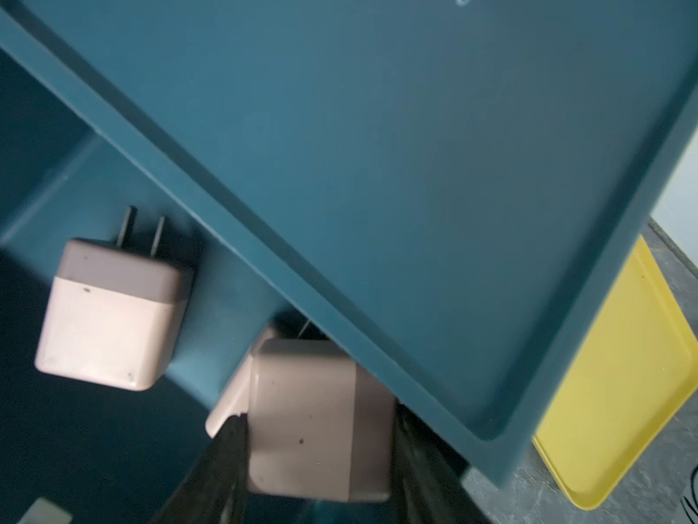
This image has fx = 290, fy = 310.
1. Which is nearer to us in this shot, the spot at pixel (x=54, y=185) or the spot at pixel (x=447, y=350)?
The spot at pixel (x=447, y=350).
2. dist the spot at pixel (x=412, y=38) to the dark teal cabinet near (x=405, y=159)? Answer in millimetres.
34mm.
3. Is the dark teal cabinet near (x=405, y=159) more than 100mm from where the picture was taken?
No.
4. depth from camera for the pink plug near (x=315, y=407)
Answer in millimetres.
86mm.
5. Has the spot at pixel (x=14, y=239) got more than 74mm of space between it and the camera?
Yes.
